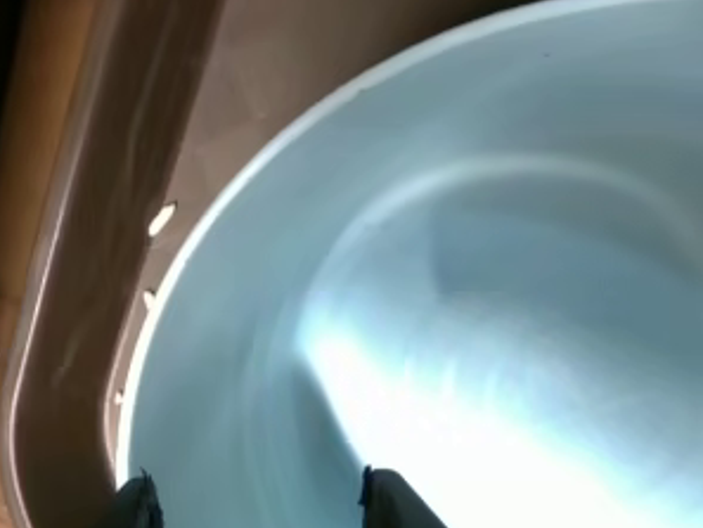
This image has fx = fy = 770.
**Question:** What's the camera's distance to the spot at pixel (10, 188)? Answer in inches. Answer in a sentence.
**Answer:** The depth of the spot at pixel (10, 188) is 5.6in.

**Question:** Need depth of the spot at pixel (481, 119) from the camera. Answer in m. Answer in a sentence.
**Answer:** The spot at pixel (481, 119) sits 0.121m from the camera.

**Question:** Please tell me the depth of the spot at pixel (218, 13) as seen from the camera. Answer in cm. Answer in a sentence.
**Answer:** Relative to the camera, the spot at pixel (218, 13) sits at a depth of 12.7cm.

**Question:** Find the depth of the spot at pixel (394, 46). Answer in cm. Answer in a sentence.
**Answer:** In this image, the depth of the spot at pixel (394, 46) is roughly 12.5cm.

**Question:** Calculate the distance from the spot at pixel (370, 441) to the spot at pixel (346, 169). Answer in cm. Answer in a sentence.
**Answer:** The direct distance between the spot at pixel (370, 441) and the spot at pixel (346, 169) works out to 5.1cm.

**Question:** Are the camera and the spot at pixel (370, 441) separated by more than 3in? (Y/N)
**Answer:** Y

